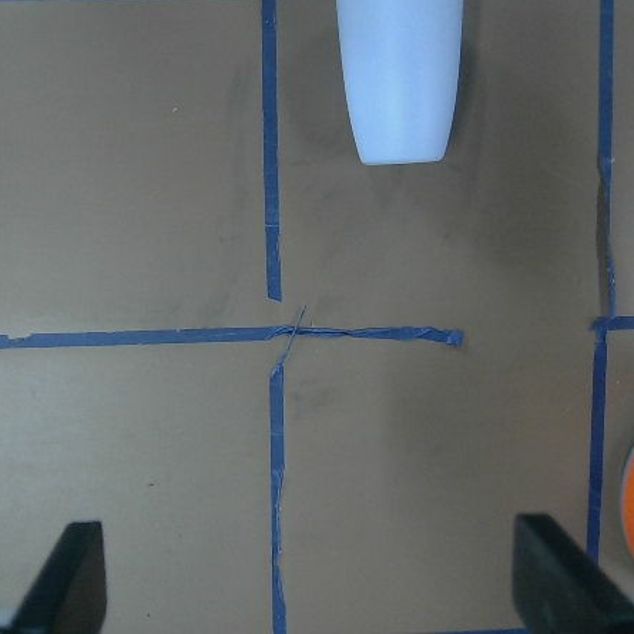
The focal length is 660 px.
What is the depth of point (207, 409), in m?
0.483
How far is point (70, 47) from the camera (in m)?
0.452
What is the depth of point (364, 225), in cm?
47.3
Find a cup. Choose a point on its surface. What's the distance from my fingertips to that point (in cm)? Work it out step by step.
Where the fingertips would meet: pixel (304, 532), depth ~ 16.0 cm
Cup: pixel (402, 71), depth ~ 39.9 cm
Ahead = object depth - fingertip depth = 39.9 - 16.0 = 23.9 cm
Right of the fingertips ~ 7.7 cm
Down from the fingertips ~ -19.2 cm
Distance = sqrt(ahead**2 + right**2 + down**2) = sqrt(23.9**2 + 7.7**2 + (-19.2)**2) = 31.6 cm
